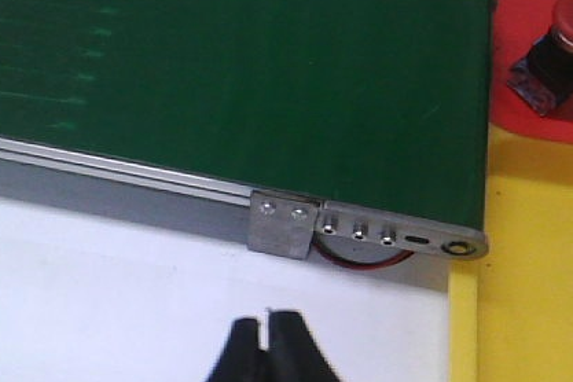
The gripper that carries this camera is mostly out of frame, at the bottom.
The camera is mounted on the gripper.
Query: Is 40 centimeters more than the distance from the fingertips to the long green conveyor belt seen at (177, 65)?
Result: Yes
